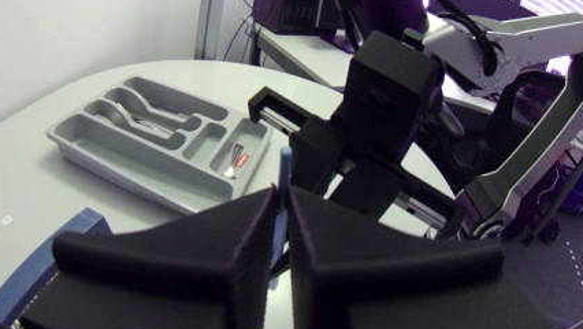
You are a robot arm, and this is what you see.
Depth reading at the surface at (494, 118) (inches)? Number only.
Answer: 33.0
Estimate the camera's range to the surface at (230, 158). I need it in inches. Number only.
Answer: 22.5
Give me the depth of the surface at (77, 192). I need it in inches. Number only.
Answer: 16.4
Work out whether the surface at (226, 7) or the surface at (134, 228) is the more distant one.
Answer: surface at (226, 7)
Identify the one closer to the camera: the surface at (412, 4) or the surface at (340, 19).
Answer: surface at (412, 4)
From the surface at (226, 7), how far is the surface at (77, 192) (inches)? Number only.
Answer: 47.0
